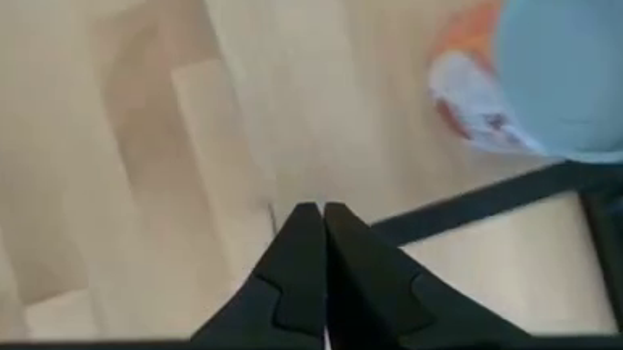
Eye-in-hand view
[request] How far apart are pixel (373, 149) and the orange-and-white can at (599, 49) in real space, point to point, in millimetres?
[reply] 83 mm
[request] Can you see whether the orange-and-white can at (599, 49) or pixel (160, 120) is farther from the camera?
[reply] pixel (160, 120)
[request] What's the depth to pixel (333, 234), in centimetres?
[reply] 9.0 cm
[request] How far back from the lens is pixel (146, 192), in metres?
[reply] 0.346 m
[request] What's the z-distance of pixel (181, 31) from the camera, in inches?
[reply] 13.4 in
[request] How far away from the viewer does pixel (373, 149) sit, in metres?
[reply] 0.211 m
